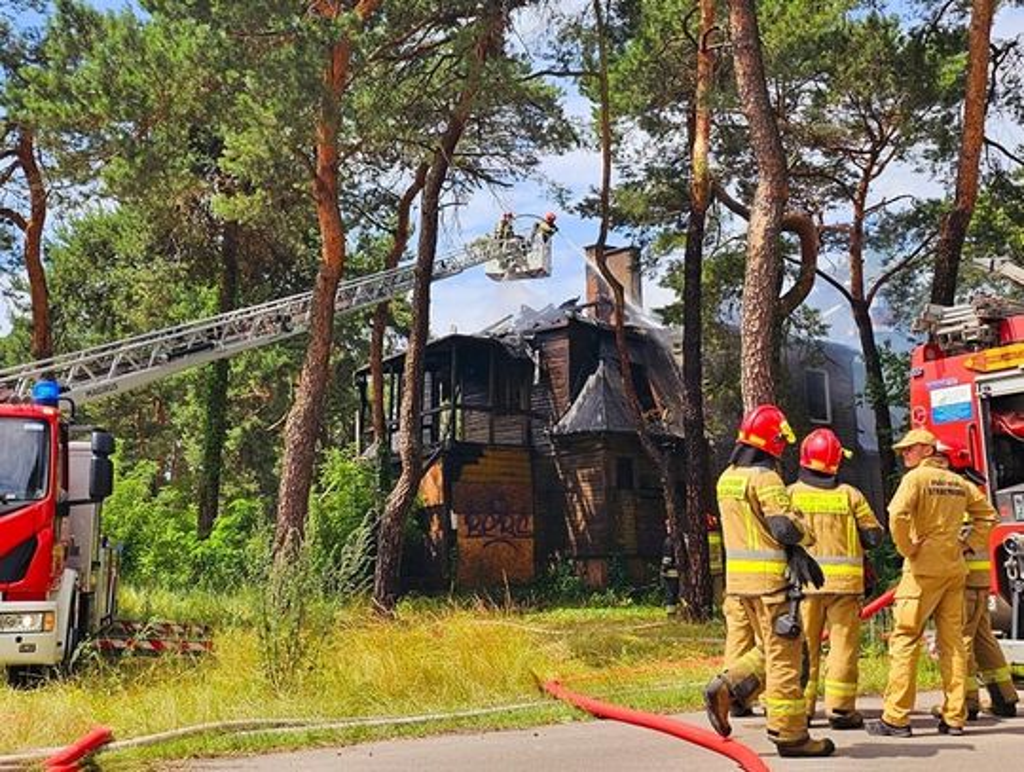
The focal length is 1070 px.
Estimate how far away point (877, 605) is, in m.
8.984
